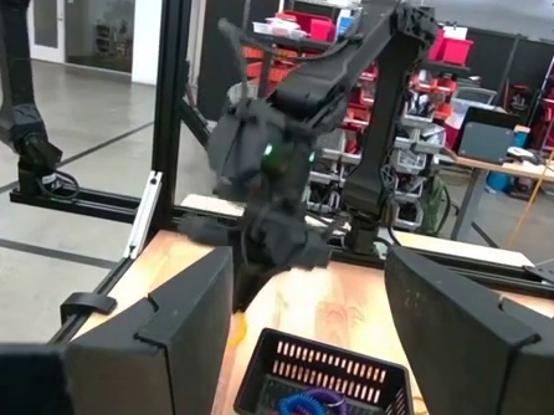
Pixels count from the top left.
Q: How far off are the gripper fingertips from the black basket @ (296, 364)?
A: 37.0 centimetres.
